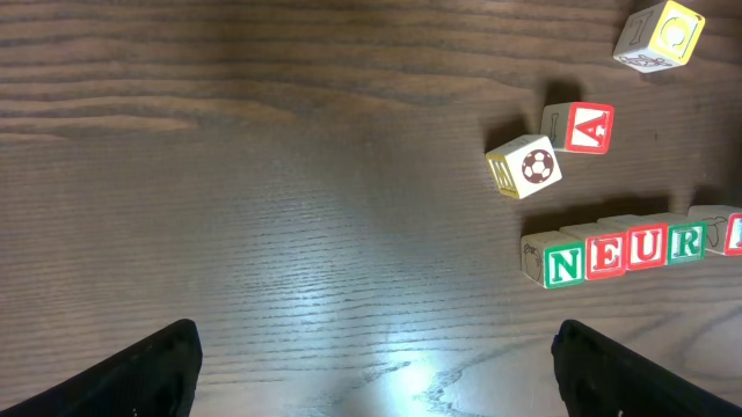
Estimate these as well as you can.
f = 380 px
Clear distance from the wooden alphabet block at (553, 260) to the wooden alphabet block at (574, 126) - 55 mm
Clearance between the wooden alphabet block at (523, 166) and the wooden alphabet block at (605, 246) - 45 mm
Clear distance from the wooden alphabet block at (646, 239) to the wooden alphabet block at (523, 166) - 61 mm
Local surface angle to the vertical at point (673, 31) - 89 deg
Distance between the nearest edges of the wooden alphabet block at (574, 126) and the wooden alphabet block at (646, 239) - 54 mm
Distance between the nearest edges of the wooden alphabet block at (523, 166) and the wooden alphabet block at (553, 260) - 38 mm
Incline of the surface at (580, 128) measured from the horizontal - 0 deg
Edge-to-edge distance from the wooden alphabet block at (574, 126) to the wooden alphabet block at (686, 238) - 74 mm
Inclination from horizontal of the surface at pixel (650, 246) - 1 deg
